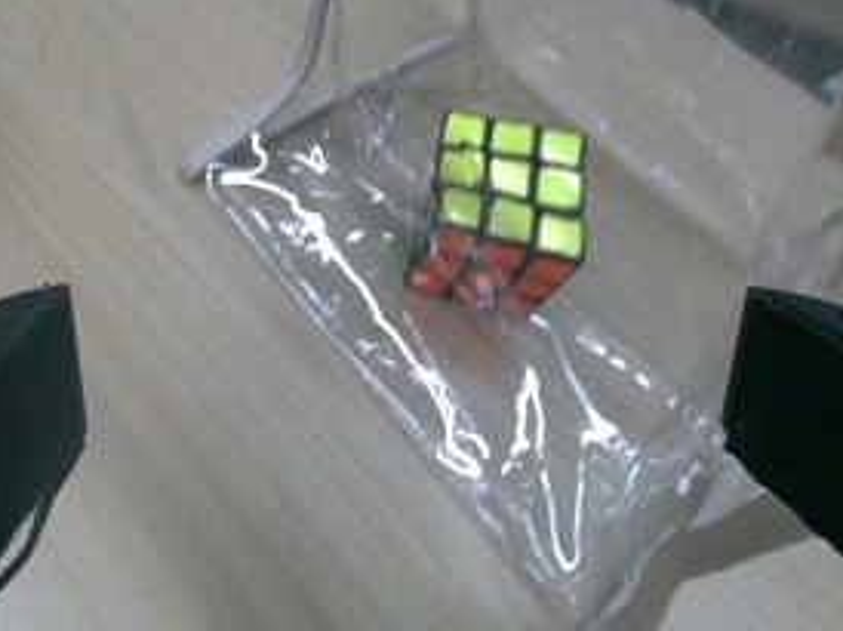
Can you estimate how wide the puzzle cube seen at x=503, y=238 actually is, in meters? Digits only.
0.06
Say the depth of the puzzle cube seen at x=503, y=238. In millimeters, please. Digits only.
239
